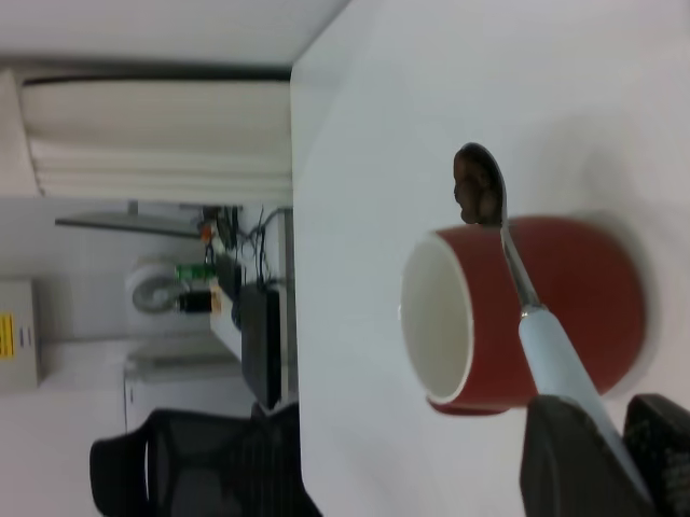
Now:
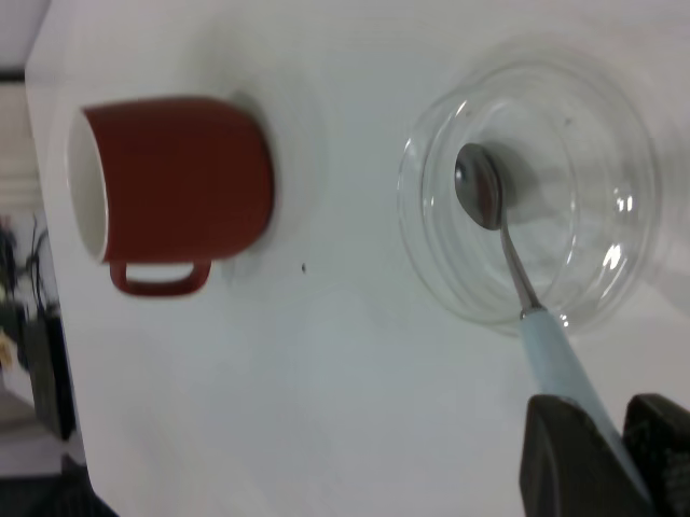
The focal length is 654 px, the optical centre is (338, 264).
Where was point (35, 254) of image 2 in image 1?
[261, 227]
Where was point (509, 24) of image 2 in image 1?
out of view
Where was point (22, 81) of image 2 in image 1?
[287, 81]
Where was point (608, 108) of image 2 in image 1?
out of view
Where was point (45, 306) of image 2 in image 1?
[266, 278]
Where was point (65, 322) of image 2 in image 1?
[298, 321]
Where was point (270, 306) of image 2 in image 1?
hidden
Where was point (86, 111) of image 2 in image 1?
[448, 244]
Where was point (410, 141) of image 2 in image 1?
out of view
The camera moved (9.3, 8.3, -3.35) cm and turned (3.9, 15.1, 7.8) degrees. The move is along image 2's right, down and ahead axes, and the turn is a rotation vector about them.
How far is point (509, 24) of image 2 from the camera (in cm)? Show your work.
Match in image 1: out of view, so can't triangulate
Depth by eye ≈ 21.1 cm
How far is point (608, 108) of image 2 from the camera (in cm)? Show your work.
Match in image 1: out of view, so can't triangulate
Depth by eye ≈ 18.7 cm
